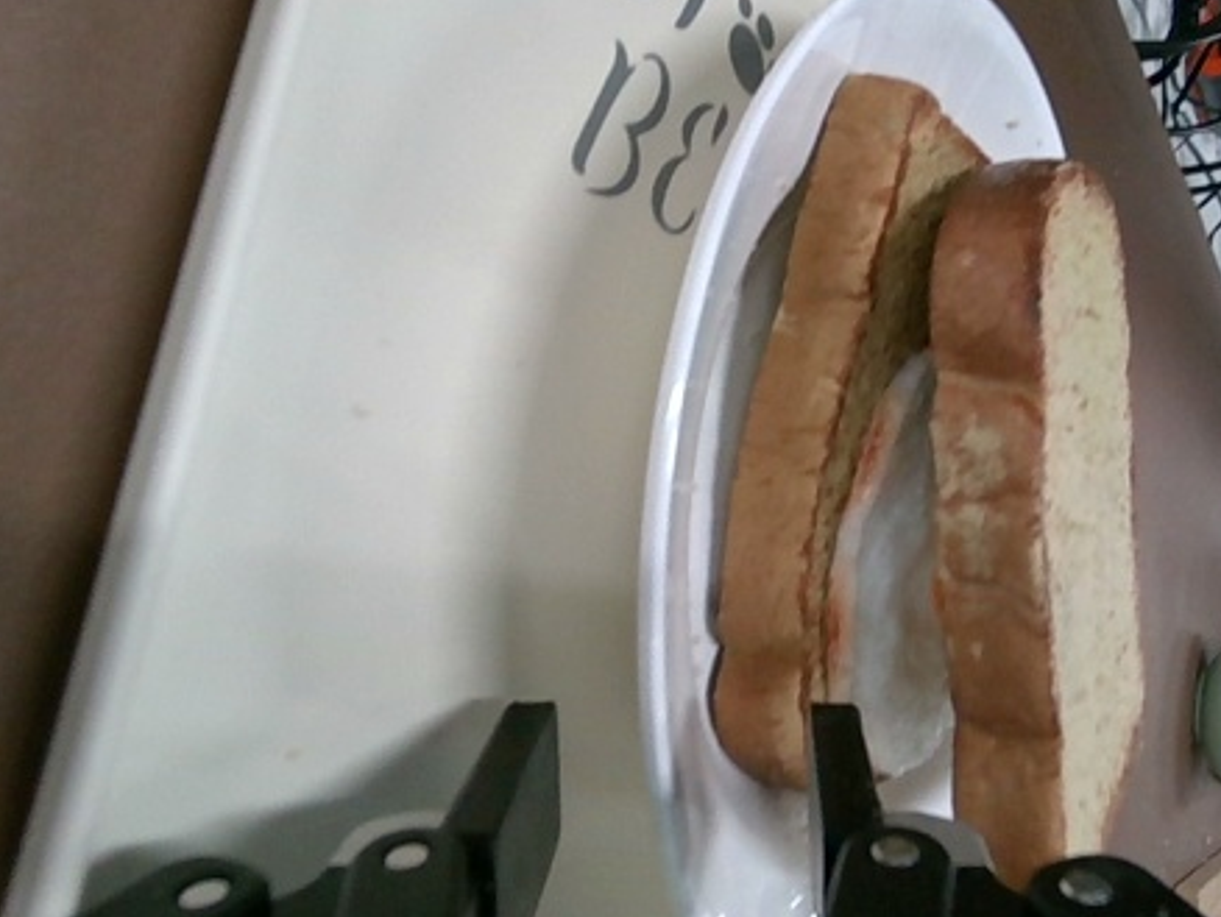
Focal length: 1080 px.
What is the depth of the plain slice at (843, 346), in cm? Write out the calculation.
Real span ≈ 12.3 cm
Edges: (727, 754), (919, 86)
Apparent span = sqrt((919 - 727)^2 + (754 - 86)^2) = 695 px
Distance from the camera = focal length * real span / apparent span = 1080 * 12.3 / 695 = 19.1 cm
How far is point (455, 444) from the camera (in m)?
0.154
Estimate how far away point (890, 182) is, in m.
0.189
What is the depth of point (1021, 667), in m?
0.179
